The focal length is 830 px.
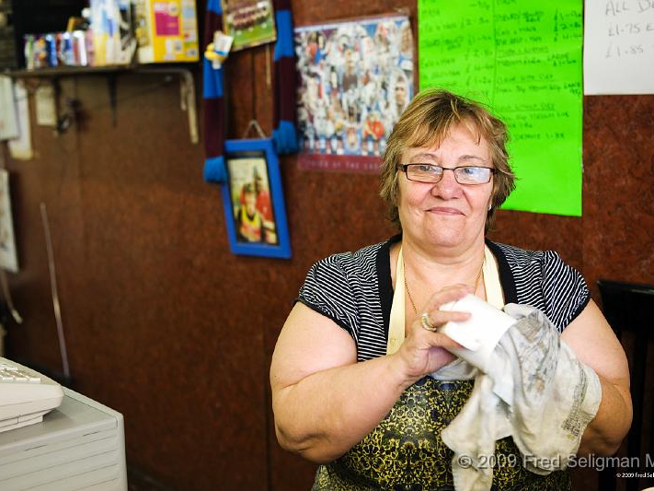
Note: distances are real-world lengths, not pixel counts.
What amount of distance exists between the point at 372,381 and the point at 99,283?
2.82 metres

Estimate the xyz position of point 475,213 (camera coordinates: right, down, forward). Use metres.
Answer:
(0.32, -0.07, 1.78)

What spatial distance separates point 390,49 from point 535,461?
4.42ft

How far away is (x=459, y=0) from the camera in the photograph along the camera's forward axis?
7.49 feet

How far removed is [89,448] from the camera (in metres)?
1.51

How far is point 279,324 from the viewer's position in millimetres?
3066

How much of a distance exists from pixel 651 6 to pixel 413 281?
2.66 ft

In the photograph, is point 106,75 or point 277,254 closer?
point 277,254

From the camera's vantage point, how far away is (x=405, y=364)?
1554 millimetres

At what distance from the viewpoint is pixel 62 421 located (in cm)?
153

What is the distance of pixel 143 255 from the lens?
3757 millimetres

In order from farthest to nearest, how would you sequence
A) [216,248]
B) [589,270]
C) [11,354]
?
[11,354] > [216,248] > [589,270]

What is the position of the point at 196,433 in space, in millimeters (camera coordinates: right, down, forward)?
(-565, 812, 3607)

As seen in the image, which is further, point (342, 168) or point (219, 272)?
point (219, 272)

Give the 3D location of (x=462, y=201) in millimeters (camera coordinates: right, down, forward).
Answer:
(286, -93, 1763)

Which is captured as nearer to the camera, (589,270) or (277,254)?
(589,270)

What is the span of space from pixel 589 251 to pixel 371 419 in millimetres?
830

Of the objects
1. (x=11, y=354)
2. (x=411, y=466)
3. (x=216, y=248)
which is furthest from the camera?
(x=11, y=354)

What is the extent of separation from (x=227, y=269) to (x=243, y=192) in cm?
37

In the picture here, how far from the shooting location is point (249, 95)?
3023 millimetres

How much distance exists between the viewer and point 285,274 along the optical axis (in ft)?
9.89

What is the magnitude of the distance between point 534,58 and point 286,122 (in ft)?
3.04

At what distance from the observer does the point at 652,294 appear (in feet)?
6.18
